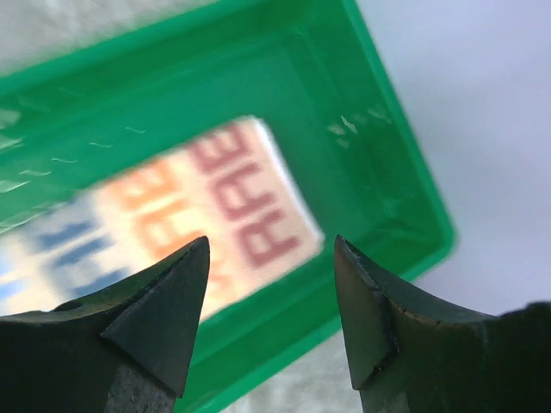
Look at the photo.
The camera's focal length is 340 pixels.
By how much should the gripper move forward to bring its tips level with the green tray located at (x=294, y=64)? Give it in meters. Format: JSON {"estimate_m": 0.206}
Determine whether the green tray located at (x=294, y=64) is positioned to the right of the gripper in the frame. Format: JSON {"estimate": true}
